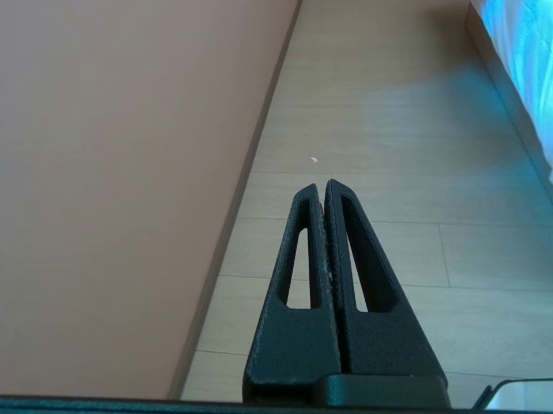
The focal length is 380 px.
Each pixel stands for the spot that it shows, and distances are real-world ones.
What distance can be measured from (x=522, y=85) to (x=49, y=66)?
862 mm

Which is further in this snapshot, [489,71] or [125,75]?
[489,71]

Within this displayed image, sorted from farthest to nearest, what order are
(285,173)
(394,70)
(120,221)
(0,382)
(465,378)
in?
(394,70) > (285,173) > (465,378) > (120,221) > (0,382)

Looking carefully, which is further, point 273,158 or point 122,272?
point 273,158

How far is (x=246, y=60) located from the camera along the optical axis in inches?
45.18

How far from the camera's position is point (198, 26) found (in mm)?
811

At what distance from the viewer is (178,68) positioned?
729 mm

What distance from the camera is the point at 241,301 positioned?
2.904 feet

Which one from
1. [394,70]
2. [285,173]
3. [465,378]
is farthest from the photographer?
[394,70]

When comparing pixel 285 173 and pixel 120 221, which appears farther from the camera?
pixel 285 173

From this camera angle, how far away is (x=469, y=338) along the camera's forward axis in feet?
2.474

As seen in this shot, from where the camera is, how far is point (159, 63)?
0.661 m

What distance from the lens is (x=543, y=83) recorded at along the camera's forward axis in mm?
675

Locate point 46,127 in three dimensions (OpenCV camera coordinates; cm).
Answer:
(-25.5, -8.9, 42.8)

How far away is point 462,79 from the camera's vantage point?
141.0 cm

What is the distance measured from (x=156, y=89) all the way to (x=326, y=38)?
1.357m

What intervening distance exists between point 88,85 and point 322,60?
1.321 metres

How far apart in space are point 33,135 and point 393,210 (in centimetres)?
83.9

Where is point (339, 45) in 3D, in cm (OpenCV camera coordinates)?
(28.4, -73.5, 171.9)

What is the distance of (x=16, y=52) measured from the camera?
0.388 metres

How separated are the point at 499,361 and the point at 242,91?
3.046ft

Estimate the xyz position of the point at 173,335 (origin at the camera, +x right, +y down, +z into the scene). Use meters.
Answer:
(-0.201, 0.250, 0.734)

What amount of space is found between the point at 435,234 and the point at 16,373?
2.858 feet
